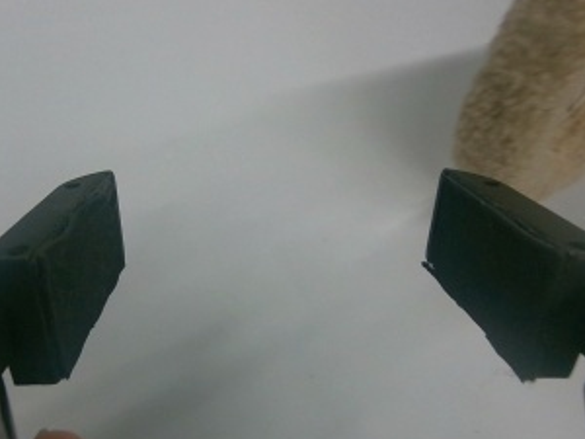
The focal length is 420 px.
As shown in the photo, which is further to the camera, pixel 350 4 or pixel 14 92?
pixel 350 4

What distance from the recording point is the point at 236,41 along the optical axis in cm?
22.2

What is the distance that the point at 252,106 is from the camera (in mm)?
200

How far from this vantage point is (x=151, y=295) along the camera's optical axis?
0.461 ft

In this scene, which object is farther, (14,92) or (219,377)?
(14,92)

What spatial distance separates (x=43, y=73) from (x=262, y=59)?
105 mm

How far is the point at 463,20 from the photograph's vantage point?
0.307m

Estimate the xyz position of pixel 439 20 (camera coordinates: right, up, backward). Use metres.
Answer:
(0.099, 0.136, -0.297)

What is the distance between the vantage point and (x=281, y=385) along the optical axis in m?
0.138

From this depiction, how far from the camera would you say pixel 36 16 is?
18.9 centimetres

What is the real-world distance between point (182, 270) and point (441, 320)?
3.98 inches

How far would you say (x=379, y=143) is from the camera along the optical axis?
21.4cm

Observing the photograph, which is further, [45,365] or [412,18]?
[412,18]

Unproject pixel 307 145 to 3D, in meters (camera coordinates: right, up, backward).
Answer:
(0.006, 0.034, -0.198)

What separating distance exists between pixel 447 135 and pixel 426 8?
12.1cm

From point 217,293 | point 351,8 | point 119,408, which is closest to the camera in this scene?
point 119,408

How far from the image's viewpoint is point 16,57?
173mm

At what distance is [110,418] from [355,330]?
0.086m

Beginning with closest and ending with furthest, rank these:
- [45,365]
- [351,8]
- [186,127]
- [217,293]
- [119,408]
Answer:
[45,365] → [119,408] → [217,293] → [186,127] → [351,8]

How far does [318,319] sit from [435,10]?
0.251 metres

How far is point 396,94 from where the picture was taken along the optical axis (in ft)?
0.784

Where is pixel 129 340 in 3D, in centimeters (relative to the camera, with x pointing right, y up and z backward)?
(-5.2, -3.9, -13.1)

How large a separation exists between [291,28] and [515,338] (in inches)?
8.28
